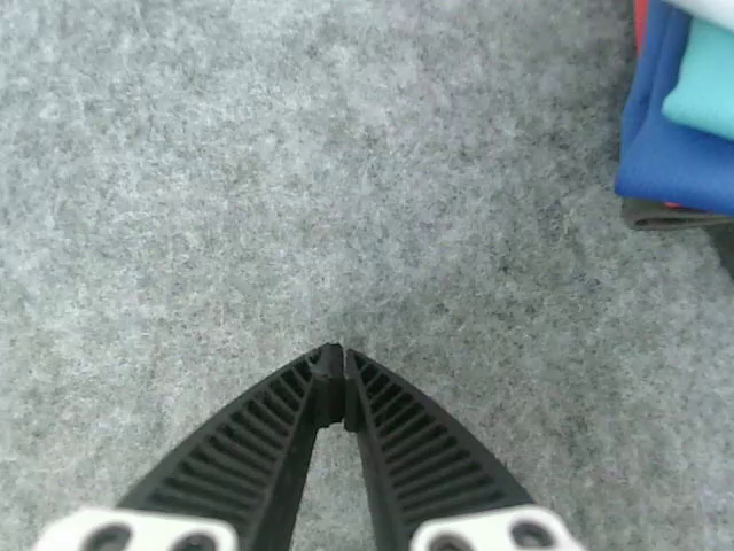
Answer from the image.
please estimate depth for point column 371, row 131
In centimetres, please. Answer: around 14.4 cm
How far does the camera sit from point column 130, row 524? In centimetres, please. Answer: around 6.8 cm
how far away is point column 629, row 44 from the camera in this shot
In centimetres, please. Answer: around 14.3 cm
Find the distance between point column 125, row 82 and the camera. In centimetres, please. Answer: around 14.7 cm
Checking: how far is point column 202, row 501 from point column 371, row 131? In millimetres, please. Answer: around 102 mm
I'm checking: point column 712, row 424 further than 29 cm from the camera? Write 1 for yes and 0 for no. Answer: 0
